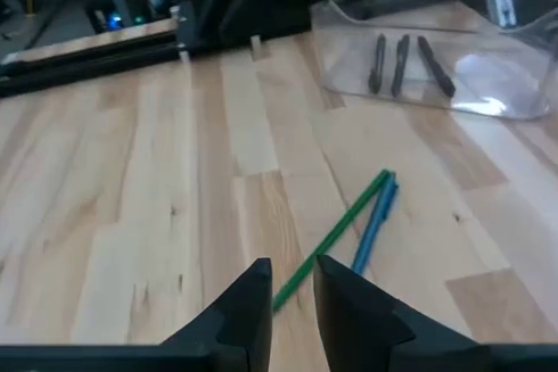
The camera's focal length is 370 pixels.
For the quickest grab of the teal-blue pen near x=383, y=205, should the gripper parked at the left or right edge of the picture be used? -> Right.
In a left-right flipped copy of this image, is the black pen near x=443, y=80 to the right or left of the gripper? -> Left.
